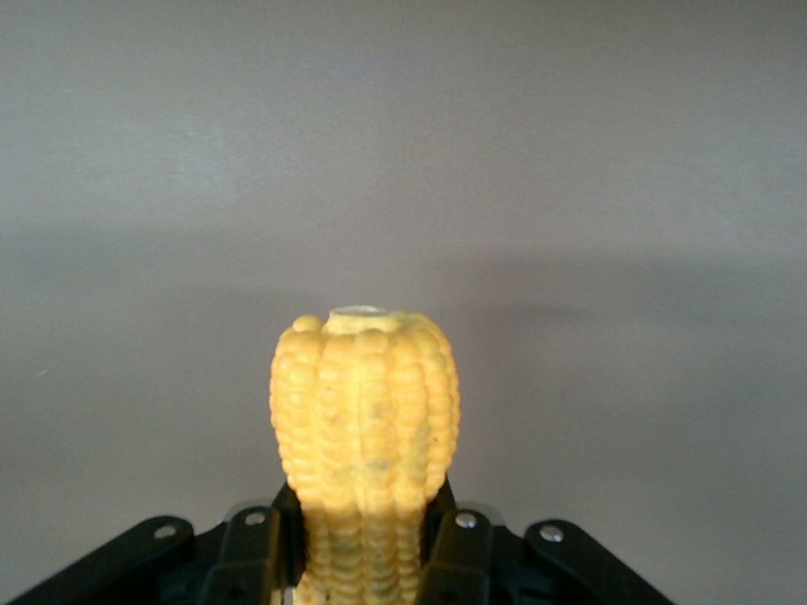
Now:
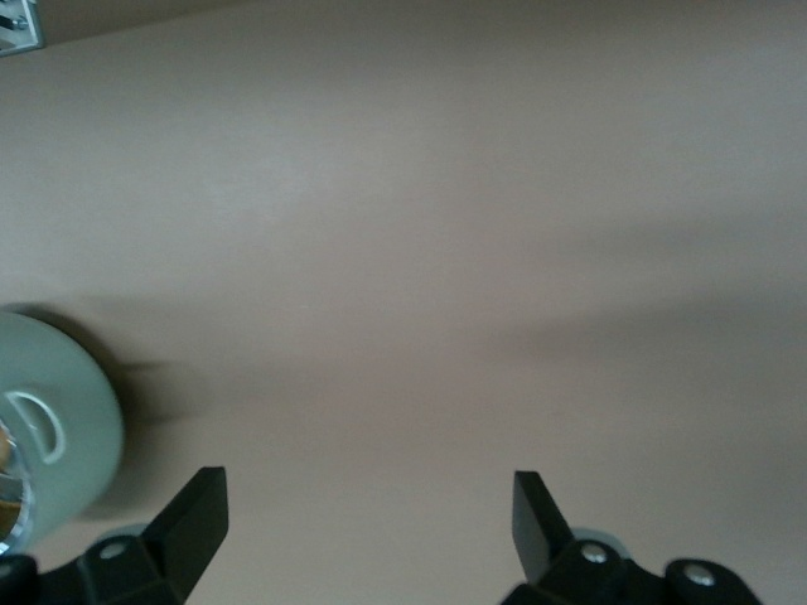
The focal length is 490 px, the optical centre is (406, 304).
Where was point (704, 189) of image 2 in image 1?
[783, 309]
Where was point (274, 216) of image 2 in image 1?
[1, 196]
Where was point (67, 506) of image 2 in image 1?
out of view
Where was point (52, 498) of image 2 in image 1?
out of view
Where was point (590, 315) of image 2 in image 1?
[544, 486]
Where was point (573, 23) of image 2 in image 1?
out of view
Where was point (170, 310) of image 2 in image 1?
out of view
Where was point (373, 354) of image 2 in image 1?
[156, 479]
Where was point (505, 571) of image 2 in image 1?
out of view
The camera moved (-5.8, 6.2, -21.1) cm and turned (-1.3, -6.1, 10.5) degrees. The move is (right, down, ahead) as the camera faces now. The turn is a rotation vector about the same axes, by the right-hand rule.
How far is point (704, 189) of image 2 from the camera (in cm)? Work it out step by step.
Match in image 1: (783, 309)
Lens distortion: small
Without the rotation = (783, 309) rotated by (1.3, 6.1, -10.5) degrees = (867, 217)
Parallax in x = 867 - 704 = 163 px
Pixels from centre = 867 - 406 = 461 px
Depth = (focal length * move right - pixels from centre * move ahead) / parallax = (490 * (-5.8) - 461 * (-21.1)) / 163 = (-2842 - (-9727.1)) / 163 = 6885.1 / 163 = 42.2 cm
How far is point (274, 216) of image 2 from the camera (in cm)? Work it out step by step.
Match in image 1: (1, 196)
Lens distortion: small
Without the rotation = (1, 196) rotated by (1.3, 6.1, -10.5) degrees = (68, 259)
Parallax in x = 68 - 274 = -206 px
Pixels from centre = 68 - 406 = -338 px
Depth = (focal length * move right - pixels from centre * move ahead) / parallax = (490 * (-5.8) - (-338) * (-21.1)) / (-206) = (-2842 - 7131.8) / (-206) = -9973.8 / (-206) = 48.4 cm
